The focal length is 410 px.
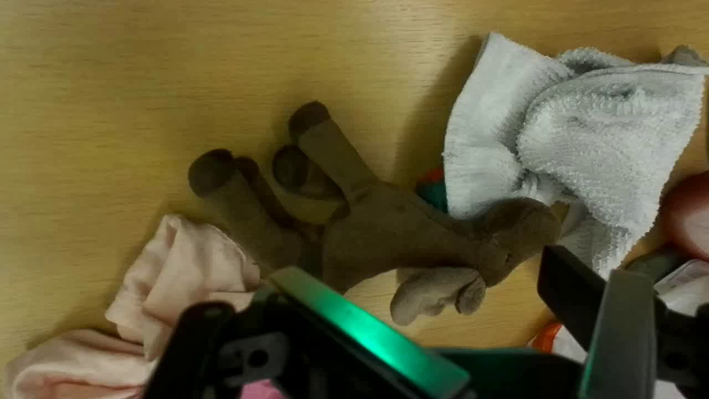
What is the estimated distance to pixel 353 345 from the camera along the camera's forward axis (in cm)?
8.6

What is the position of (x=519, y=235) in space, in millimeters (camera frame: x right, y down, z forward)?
(107, 22, 267)

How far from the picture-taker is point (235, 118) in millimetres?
283

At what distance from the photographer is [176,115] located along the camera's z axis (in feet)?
0.91

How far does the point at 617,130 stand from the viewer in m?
0.28

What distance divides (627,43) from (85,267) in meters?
0.44

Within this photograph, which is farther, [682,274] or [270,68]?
[682,274]

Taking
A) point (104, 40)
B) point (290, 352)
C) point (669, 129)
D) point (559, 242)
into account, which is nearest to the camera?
point (290, 352)

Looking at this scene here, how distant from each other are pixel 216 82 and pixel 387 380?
0.25 metres

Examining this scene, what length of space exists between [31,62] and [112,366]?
20.2 cm

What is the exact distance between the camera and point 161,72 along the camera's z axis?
26.7 cm

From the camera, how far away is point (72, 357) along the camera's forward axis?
0.28 metres

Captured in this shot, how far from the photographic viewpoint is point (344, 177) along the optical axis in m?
0.26

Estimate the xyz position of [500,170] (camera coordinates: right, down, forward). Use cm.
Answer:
(10.2, -2.2, 28.6)

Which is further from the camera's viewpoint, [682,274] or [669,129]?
[682,274]

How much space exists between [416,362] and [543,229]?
0.731ft

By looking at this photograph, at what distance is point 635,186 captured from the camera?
0.30m

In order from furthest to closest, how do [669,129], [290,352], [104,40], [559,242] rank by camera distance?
[559,242]
[669,129]
[104,40]
[290,352]

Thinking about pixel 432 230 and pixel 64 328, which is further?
pixel 64 328

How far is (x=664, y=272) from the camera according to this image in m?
0.37

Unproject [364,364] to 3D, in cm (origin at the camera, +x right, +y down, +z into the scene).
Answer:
(0.2, 3.3, 8.1)

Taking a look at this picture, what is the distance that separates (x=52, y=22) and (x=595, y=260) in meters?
0.42

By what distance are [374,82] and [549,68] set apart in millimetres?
123
